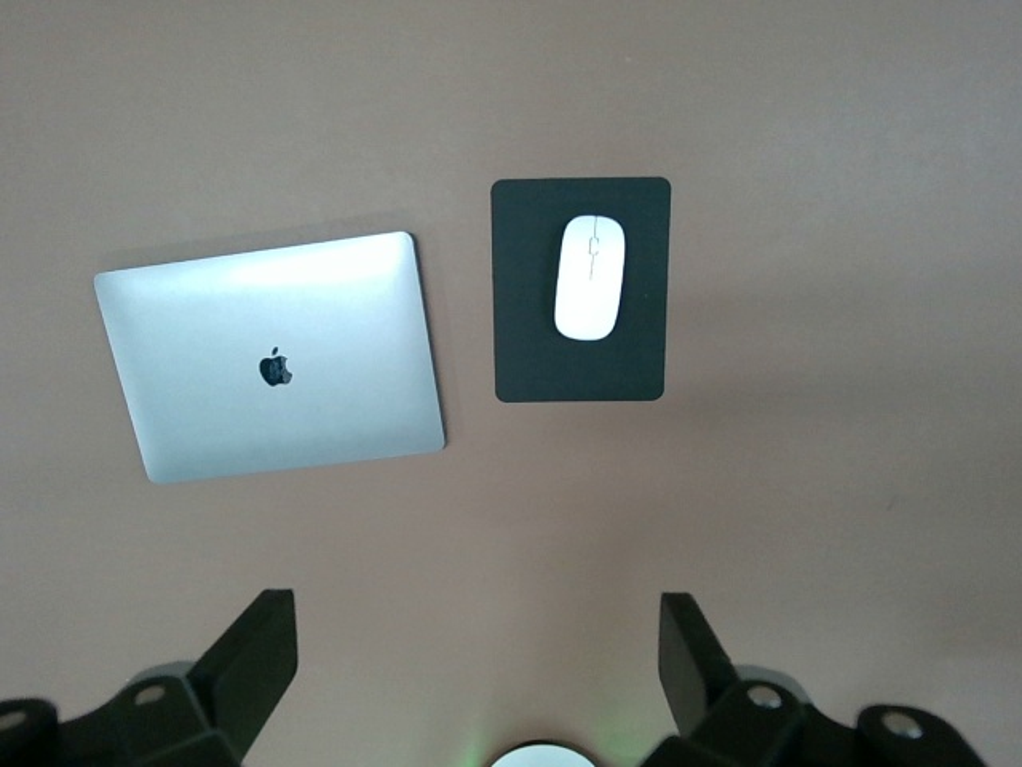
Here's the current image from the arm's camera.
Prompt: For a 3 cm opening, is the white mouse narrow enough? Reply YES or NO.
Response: NO

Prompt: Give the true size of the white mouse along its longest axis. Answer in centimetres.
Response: 11.1 cm

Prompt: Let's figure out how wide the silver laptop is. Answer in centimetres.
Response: 21.0 cm

